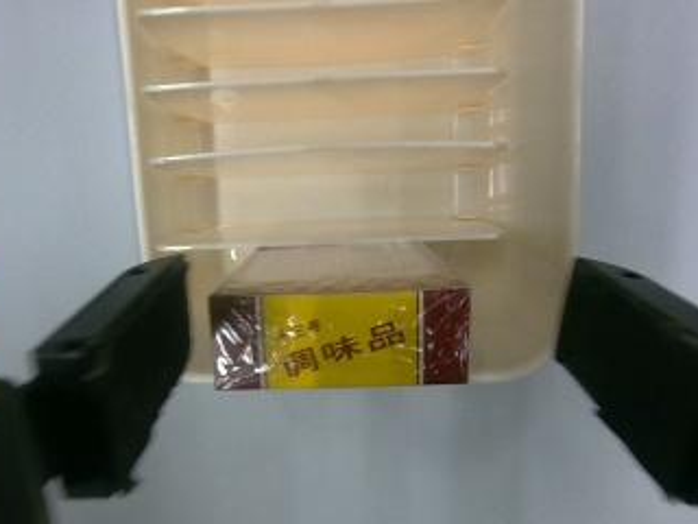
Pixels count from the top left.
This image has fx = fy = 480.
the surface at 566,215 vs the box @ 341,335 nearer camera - the box @ 341,335
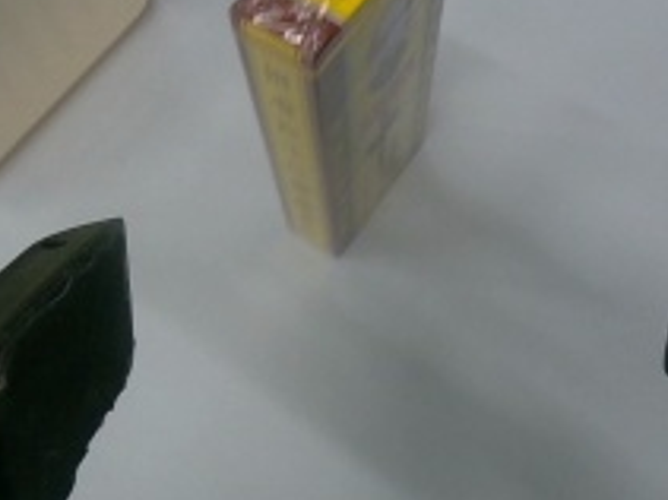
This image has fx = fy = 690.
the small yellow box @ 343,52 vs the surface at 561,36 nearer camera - the small yellow box @ 343,52
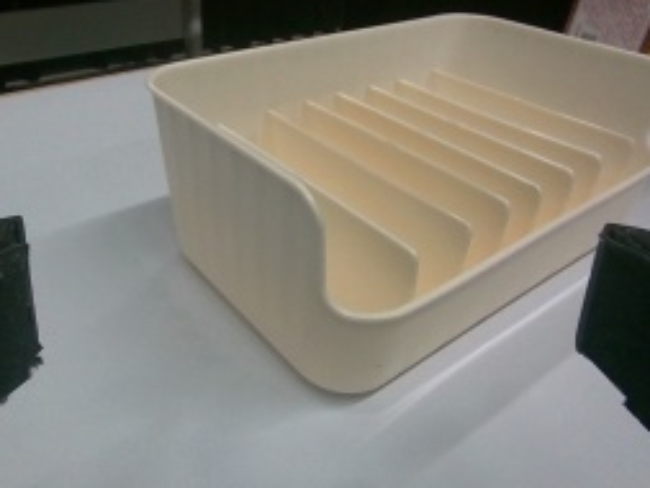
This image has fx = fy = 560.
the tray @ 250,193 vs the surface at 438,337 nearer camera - the tray @ 250,193
